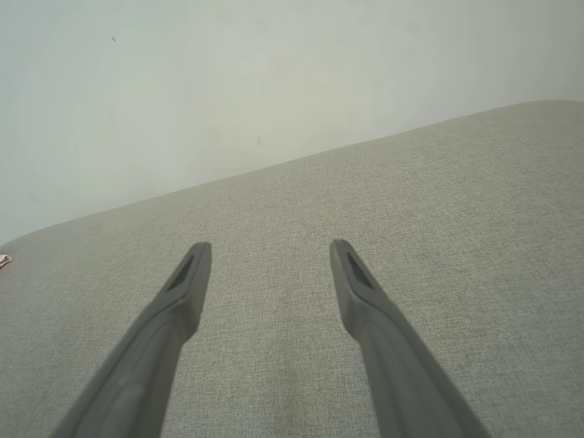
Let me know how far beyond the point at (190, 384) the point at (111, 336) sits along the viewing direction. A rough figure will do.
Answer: 5 centimetres.
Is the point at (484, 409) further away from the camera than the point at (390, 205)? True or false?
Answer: False.
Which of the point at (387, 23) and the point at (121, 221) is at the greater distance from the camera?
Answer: The point at (387, 23).
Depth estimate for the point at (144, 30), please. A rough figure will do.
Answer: 52 centimetres.
